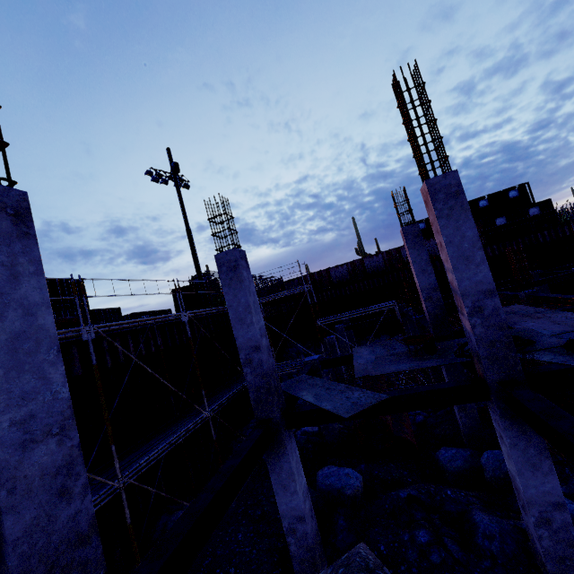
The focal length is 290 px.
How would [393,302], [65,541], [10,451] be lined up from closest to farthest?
[10,451] → [65,541] → [393,302]

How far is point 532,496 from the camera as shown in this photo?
17.4 feet

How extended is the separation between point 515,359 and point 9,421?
7.16 m

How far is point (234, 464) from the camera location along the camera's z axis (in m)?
5.04

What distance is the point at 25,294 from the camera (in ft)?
8.36

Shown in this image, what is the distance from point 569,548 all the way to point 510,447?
1.91 metres

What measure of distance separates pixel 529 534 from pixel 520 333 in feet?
14.7

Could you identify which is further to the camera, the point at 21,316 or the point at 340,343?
the point at 340,343

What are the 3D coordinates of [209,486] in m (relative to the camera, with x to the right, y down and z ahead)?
(-1.23, 3.16, 4.54)

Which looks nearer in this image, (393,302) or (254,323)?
(254,323)

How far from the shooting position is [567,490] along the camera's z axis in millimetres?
7859

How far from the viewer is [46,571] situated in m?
2.17

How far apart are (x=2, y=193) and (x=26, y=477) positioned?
7.93 feet

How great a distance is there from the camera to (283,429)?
6789 mm

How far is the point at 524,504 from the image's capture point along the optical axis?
551 cm

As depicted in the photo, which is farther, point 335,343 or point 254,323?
point 335,343

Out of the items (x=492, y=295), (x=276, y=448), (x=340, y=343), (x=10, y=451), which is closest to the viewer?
(x=10, y=451)

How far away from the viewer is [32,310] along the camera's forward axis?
257cm

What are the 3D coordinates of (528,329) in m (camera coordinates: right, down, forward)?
(6.66, 1.17, 7.90)

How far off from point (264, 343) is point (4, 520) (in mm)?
5242

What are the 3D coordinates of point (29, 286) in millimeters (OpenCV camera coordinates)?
(-2329, -4, 2592)

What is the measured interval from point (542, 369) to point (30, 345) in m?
7.77

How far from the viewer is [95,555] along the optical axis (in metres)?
2.50
